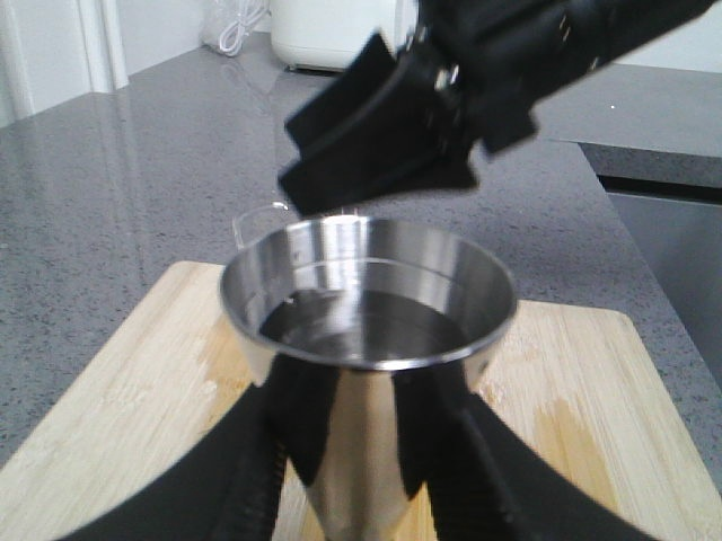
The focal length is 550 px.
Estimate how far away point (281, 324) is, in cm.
10.5
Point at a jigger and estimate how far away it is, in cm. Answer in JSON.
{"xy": [369, 320], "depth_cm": 11.2}
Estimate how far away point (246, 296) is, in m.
0.095
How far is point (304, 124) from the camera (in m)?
0.288
